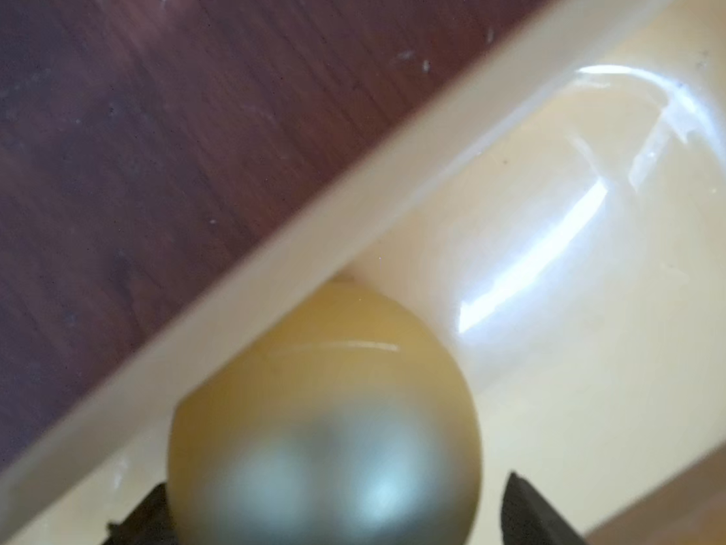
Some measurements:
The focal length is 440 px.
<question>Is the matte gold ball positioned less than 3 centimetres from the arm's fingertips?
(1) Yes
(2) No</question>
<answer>1</answer>
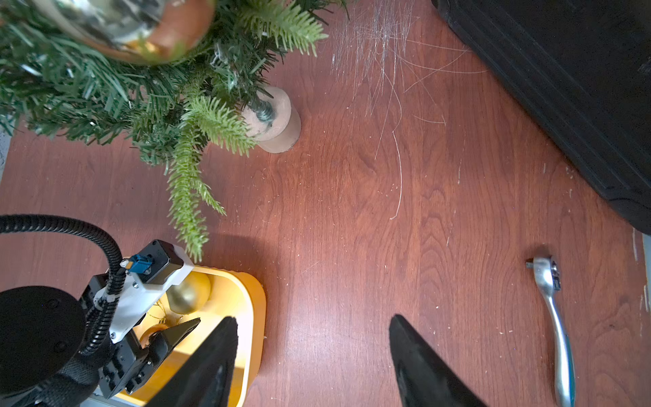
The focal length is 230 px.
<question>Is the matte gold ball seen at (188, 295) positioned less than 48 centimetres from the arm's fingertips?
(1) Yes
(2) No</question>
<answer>1</answer>
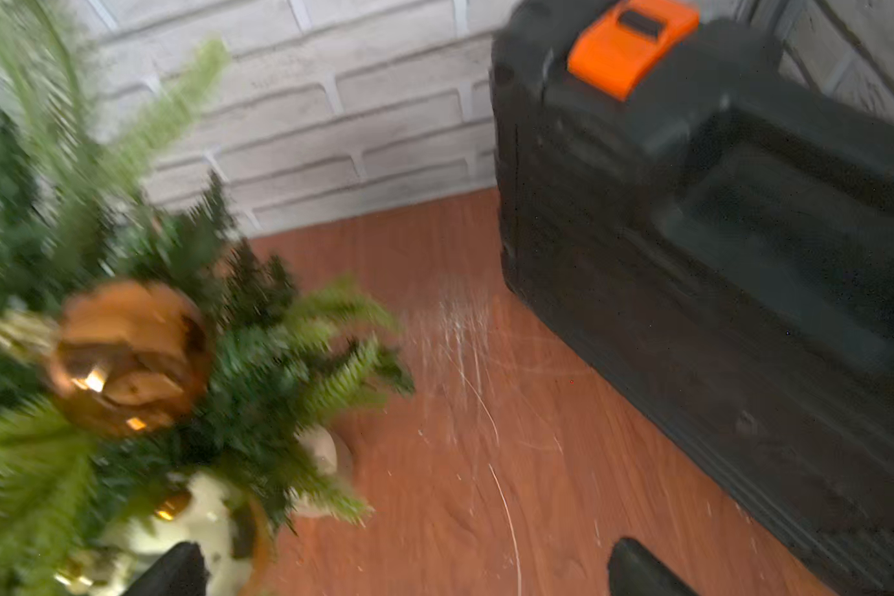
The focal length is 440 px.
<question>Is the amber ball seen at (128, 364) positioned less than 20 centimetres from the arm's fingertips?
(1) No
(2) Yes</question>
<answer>2</answer>
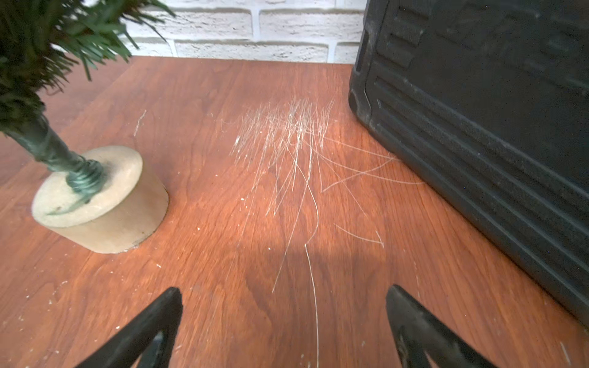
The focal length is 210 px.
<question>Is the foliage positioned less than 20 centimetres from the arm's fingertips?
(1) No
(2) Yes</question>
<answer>2</answer>
